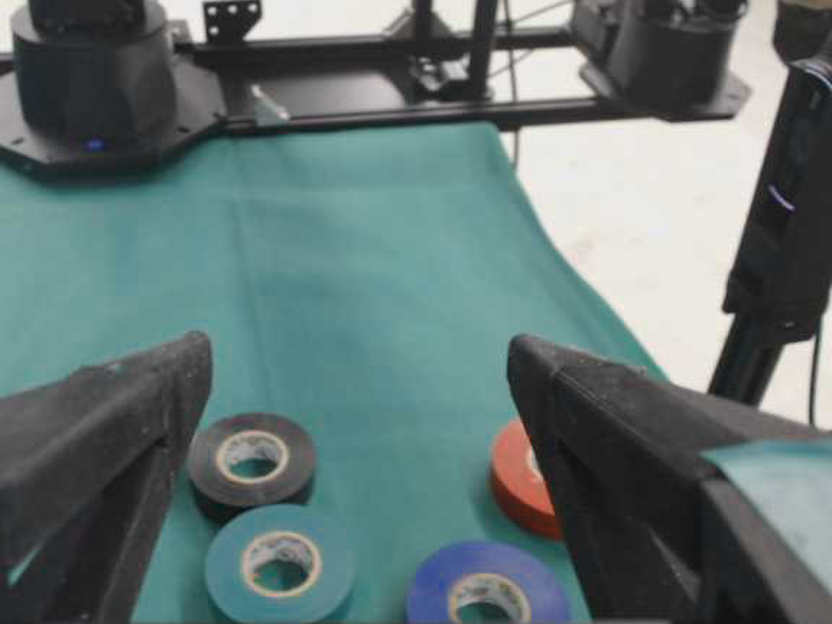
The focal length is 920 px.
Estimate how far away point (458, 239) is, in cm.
70.1
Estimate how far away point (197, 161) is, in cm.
77.3
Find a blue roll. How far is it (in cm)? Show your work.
Pixel: (467, 572)
Edge pixels: (413, 583), (558, 583)
Size in pixels = 558 − 413 = 145 px
Actual size ≈ 6.9 cm
Depth = focal length × actual size / size in pixels = 920 × 6.9 / 145 = 43.8 cm
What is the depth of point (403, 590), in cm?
44.7
